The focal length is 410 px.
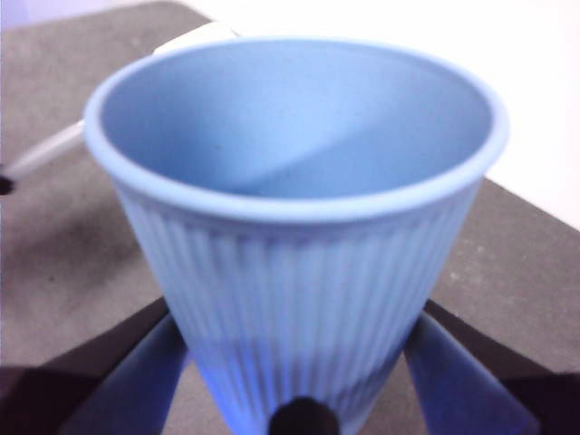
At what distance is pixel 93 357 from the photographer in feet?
0.27

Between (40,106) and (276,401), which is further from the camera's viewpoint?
(40,106)

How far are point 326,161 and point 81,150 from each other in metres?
0.53

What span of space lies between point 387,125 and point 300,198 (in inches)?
1.42

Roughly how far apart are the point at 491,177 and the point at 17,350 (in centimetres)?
73.3

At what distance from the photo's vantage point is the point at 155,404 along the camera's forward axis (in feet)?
0.33

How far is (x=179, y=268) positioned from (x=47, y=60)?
773mm

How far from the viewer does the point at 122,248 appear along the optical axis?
1.538 ft

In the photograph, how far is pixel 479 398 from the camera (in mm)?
84

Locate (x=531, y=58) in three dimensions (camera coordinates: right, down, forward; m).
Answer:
(0.342, -0.231, 0.599)

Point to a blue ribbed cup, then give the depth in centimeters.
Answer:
(299, 227), 5.3 centimeters

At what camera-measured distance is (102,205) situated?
50.3 cm

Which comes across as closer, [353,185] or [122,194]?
[122,194]

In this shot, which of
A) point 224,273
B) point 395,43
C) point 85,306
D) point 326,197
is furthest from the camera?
point 395,43

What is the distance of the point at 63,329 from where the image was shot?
1.293 feet

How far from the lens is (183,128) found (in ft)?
0.34

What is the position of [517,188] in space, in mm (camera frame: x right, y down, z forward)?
(388, -48, 722)

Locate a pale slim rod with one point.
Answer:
(45, 149)

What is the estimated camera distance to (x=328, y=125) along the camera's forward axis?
115 millimetres
